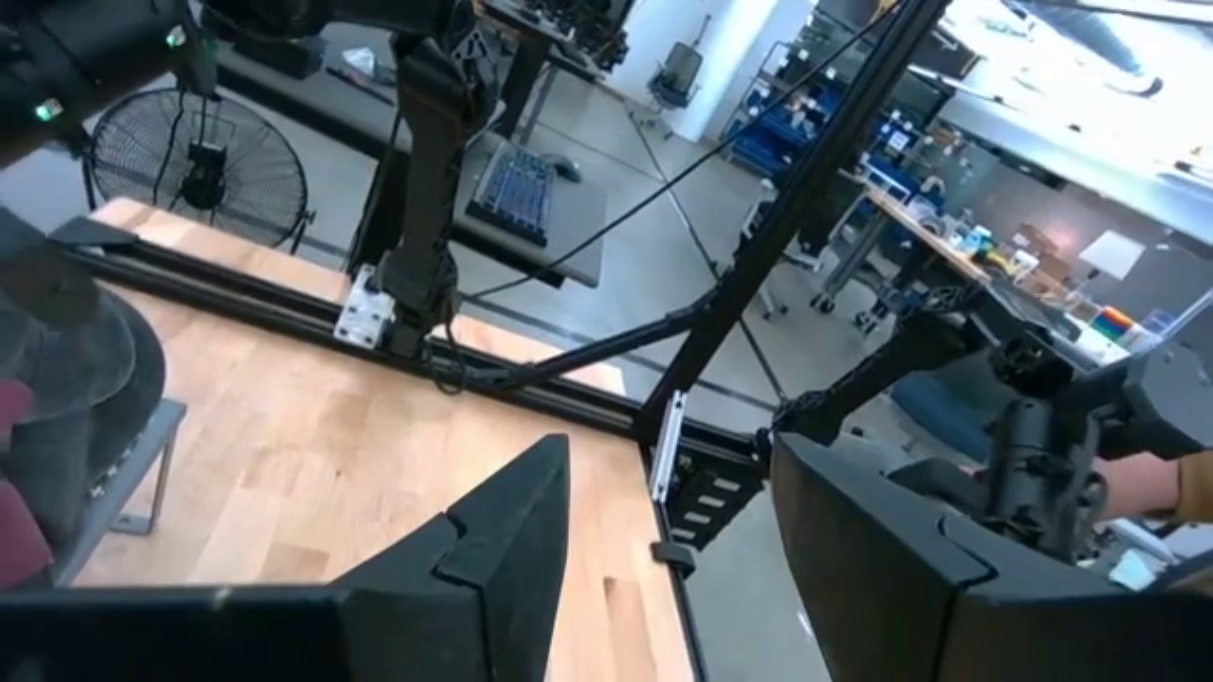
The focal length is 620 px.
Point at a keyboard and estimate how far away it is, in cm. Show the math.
Location: (512, 199)
Opposite edges: (481, 175), (550, 205)
Apparent size = √((550 − 481)² + (205 − 175)²) = 75 px
Actual size ≈ 15.3 cm
Depth = focal length × actual size ÷ apparent size = 620 × 15.3 ÷ 75 = 126.5 cm
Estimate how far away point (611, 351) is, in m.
0.819
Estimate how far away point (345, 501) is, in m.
0.595
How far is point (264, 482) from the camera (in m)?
0.569
